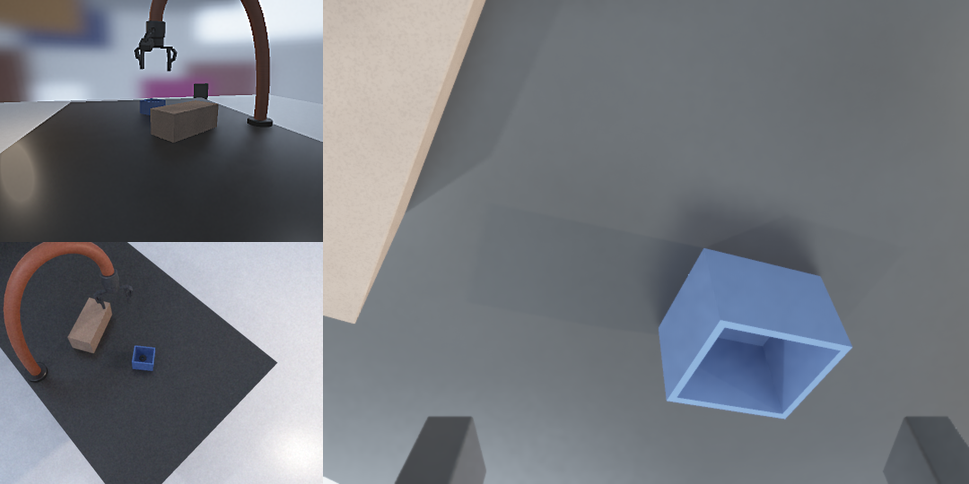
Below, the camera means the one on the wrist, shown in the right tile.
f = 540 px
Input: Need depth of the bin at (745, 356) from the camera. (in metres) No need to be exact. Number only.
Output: 0.41
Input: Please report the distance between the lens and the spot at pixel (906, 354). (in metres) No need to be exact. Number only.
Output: 0.45
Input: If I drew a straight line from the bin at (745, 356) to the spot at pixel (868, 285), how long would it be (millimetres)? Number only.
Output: 104
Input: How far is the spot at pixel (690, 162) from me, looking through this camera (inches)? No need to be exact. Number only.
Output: 12
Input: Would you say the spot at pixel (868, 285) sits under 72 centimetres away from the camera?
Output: yep
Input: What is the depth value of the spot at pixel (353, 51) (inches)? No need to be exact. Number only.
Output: 7
